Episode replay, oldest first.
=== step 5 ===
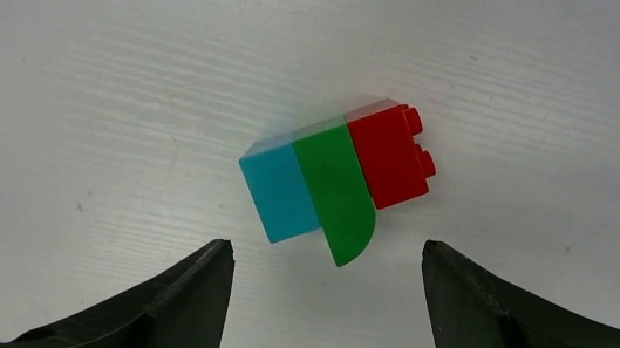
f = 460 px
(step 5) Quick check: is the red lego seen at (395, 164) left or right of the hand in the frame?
right
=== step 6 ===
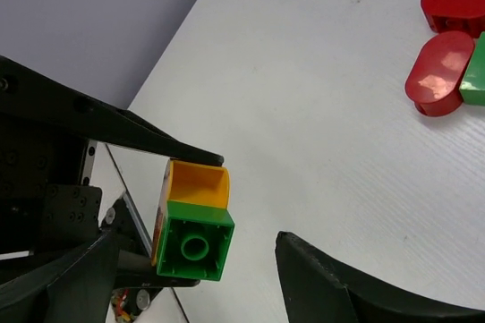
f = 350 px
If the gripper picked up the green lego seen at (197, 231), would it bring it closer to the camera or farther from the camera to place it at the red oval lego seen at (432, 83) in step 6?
farther
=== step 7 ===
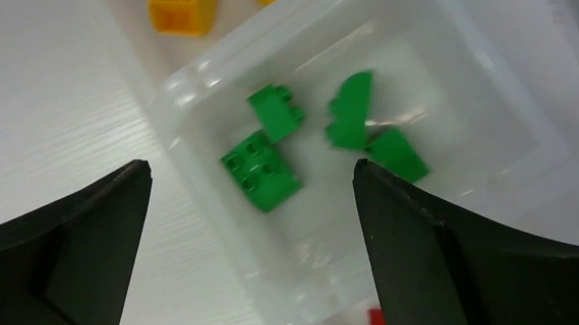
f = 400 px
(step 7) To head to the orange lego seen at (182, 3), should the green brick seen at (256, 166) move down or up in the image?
up
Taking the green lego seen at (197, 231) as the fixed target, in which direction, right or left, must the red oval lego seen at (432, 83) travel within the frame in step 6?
left
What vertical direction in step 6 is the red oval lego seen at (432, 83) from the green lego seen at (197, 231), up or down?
up
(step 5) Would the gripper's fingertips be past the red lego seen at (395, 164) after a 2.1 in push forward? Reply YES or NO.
YES
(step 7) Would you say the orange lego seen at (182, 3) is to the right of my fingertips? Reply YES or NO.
NO
